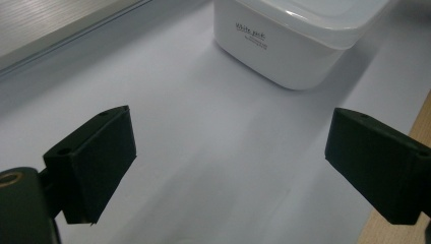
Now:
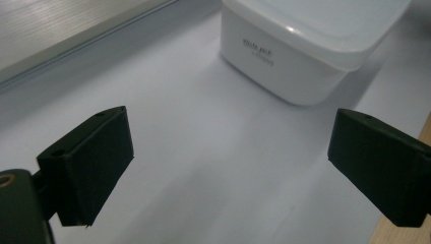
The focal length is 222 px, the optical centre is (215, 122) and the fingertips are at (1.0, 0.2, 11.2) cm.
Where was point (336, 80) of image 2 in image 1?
[333, 60]
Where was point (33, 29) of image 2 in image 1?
[24, 21]
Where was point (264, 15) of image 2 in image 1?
out of view
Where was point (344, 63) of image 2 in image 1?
[339, 42]
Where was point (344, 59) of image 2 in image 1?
[339, 37]
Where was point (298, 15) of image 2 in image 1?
out of view
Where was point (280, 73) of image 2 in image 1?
[274, 57]
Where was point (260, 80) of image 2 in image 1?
[255, 66]
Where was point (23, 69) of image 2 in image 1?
[16, 60]
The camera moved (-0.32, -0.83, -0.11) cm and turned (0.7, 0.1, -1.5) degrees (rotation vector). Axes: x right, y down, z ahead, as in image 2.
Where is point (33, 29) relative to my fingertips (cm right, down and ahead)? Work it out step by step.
In image 1: (24, 21)
Lens distortion: small
With the camera's turn undone = (24, 21) rotated by (-0.7, -0.1, 1.5) degrees = (27, 19)
Shift in y = 19 − 29 = -10 px
Pixels from centre = 19 − 122 = -103 px
Depth = (focal length × move down − pixels from centre × move ahead) / shift = (222 × (-0.83) − (-103) × (-0.11)) / (-10) = (-184.26 − 11.33) / (-10) = -195.59 / (-10) = 19.6 cm
Right of the camera ≈ -16.4 cm
Down from the camera ≈ -8.2 cm
Offset = (right, down, depth) − fingertips = (-16.4, -8.2, 19.6) − (1.0, 0.2, 11.2) = (-17.4, -8.4, 8.4) cm
Would closing now pinch that exact spot? no
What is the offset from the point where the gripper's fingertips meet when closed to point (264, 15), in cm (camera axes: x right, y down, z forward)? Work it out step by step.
In image 1: out of view, so can't triangulate
Estimated depth ≈ 13.7 cm
Right of the camera = (x − centre x) × depth / focal length = (264 − 215) × 13.7 / 222 = 3.0 cm
Down from the camera = (y − centre y) × depth / focal length = (15 − 122) × 13.7 / 222 = -6.6 cm
Offset = (right, down, depth) − fingertips = (3.0, -6.6, 13.7) − (1.0, 0.2, 11.2) = (2.0, -6.8, 2.5) cm
Would closing now pinch that exact spot? no
